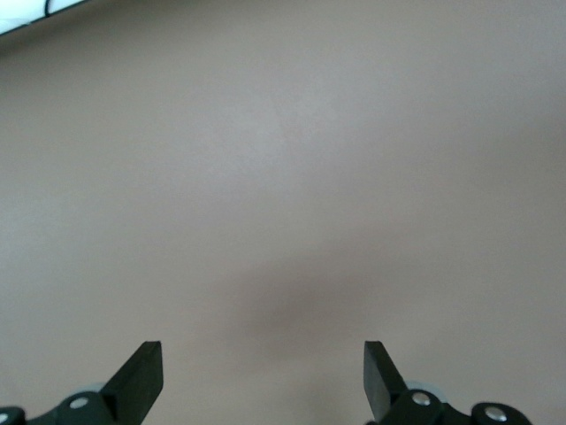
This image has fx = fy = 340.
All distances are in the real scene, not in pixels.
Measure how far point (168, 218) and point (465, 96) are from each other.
54.0 cm
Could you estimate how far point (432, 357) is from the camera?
61.3 cm
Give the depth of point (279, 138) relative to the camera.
57.6 cm
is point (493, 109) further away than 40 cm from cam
yes
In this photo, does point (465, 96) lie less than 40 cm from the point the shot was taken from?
no
